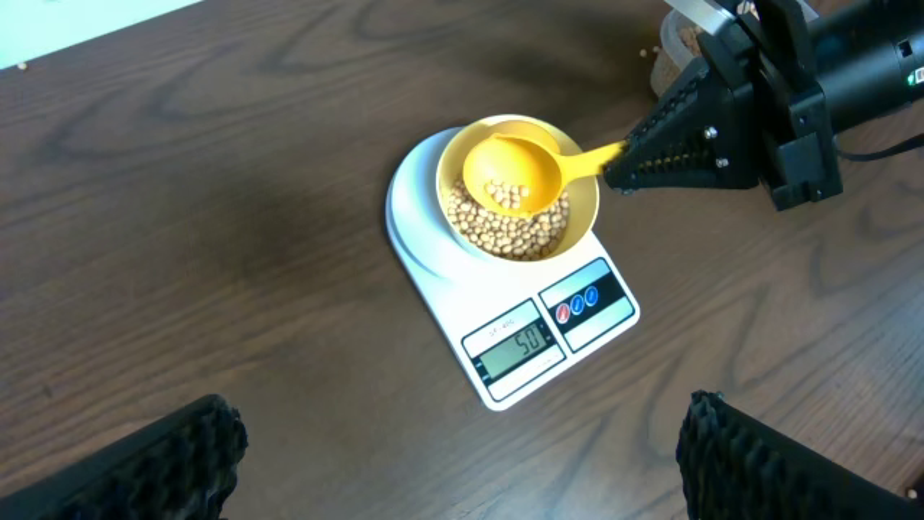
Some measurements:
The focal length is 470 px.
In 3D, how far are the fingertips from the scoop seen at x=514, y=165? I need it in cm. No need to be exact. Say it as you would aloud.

Twenty-four centimetres.

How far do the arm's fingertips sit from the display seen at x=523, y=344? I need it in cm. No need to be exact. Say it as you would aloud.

Twenty-eight centimetres.

